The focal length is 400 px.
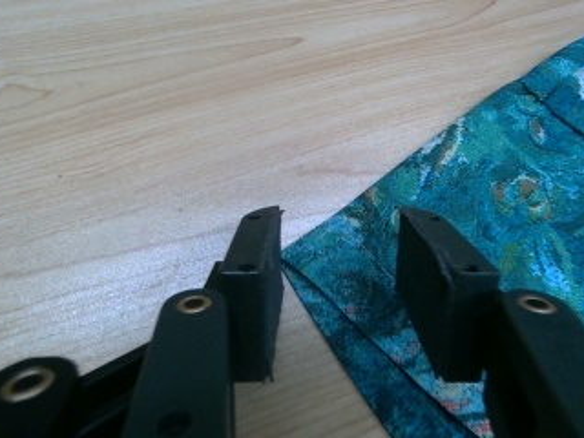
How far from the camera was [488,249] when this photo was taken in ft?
0.394

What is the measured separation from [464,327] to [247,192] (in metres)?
0.074

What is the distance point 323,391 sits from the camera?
9.9cm

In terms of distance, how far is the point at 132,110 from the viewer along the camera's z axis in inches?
5.26

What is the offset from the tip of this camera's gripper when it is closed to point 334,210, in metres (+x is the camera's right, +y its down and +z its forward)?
(0.001, -0.010, 0.010)

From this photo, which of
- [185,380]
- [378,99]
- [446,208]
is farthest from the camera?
[378,99]

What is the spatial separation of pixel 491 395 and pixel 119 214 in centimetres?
10.3

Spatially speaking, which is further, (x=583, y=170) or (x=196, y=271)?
(x=583, y=170)

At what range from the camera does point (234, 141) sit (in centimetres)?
13.1

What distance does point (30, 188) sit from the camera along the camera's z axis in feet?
0.385

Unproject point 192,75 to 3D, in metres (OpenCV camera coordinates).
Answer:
(-0.036, -0.051, 0.143)

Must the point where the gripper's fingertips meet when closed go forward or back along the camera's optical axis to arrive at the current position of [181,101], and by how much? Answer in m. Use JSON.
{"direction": "forward", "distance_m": 0.024}

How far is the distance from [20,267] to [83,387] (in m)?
0.062

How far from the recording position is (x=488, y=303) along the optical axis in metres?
0.070

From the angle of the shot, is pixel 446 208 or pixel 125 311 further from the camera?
pixel 446 208

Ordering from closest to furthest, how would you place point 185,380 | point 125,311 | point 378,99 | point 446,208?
point 185,380 → point 125,311 → point 446,208 → point 378,99

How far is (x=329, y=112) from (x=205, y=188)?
0.053m

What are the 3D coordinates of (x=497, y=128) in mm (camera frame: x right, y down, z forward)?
(73, -32, 138)

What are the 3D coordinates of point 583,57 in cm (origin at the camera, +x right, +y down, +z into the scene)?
(11.6, -6.4, 15.3)

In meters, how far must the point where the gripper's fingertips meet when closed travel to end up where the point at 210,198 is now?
0.040

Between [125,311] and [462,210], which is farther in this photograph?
[462,210]

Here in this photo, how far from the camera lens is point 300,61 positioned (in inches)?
5.95

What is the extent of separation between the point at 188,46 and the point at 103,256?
0.282 feet

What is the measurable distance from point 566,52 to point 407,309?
0.132m

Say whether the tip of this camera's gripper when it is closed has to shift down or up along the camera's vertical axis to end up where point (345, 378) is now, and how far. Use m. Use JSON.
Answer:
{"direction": "down", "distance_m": 0.033}

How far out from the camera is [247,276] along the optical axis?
2.82 inches

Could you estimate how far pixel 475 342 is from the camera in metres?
0.072
